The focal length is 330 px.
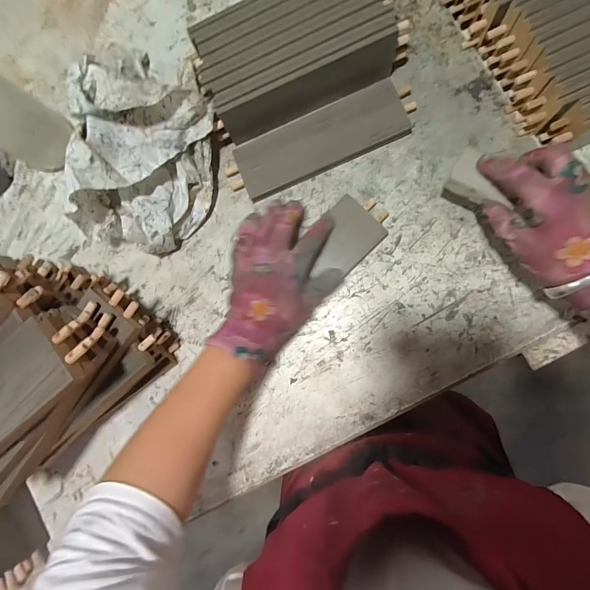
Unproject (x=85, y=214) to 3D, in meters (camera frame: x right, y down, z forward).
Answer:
(-0.244, -0.093, 0.391)

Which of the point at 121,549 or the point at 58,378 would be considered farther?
the point at 58,378

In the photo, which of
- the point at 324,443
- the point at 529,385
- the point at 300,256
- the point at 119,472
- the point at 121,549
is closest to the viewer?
the point at 121,549

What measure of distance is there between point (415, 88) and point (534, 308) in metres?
0.288

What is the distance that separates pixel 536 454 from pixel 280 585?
1.383m

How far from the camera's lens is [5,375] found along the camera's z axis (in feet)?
0.908

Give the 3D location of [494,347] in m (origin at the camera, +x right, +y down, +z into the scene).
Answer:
(0.220, 0.058, 0.366)

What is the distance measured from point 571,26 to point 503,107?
3.16 inches

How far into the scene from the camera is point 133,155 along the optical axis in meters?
0.367

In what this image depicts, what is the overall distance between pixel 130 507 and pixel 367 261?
321mm

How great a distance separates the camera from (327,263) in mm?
383

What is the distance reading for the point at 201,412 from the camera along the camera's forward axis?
0.923 feet

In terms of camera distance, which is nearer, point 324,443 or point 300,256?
point 300,256

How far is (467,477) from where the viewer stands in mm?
242

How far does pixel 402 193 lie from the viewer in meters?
0.396

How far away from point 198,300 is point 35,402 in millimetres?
192

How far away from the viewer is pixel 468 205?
0.385 meters

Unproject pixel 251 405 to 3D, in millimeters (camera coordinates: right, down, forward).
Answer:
(-52, 134, 398)

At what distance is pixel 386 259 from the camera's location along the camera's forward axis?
0.390 m

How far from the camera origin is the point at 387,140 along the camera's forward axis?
0.395 meters

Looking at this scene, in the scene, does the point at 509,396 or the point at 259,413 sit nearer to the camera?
the point at 259,413

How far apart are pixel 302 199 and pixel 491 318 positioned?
10.04 inches

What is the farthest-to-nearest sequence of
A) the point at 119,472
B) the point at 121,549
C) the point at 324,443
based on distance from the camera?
the point at 324,443 > the point at 119,472 > the point at 121,549
